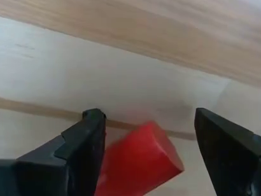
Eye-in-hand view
Point the gripper at the red plastic block located at (x=139, y=158): going by the camera picture, up or down? Format: JSON
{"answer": "down"}
how far left-right is the red plastic block located at (x=139, y=158) relative to the hand
I need it in cm. Format: JSON Count right as positive.
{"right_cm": -0.6}
How far into the scene is the red plastic block located at (x=139, y=158), counting from the camera (cm)? Format: JSON
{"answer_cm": 9.5}
